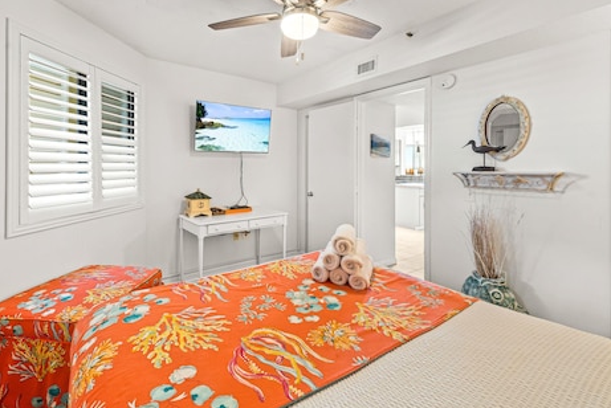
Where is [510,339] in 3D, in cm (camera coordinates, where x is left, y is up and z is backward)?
(-72, -47, -120)

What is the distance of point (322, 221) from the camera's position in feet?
13.2

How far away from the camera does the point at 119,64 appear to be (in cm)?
248

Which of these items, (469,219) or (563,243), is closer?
(563,243)

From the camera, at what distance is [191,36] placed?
7.93ft

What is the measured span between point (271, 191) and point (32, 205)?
2582 mm

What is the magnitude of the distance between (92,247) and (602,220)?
3.58 metres

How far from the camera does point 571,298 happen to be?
227cm

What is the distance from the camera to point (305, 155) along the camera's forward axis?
4.20 metres

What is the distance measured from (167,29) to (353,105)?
2.10m

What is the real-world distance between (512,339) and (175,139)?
3.17 m

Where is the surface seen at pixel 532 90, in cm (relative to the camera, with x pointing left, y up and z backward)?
(-163, 84, -226)

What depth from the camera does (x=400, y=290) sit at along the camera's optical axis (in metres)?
1.62

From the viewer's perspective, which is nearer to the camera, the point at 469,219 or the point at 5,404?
the point at 5,404

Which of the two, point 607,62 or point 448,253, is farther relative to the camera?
point 448,253

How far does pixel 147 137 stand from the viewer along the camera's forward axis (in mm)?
2959

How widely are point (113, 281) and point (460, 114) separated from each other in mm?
2953

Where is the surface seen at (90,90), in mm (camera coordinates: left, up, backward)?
(1695, 897, -2186)

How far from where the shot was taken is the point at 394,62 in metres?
2.61

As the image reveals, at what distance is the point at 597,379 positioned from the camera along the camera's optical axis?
99 centimetres

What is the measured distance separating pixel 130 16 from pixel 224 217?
195cm

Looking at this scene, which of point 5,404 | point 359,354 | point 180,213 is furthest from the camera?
point 180,213

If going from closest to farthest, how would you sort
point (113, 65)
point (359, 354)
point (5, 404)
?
point (359, 354) < point (5, 404) < point (113, 65)
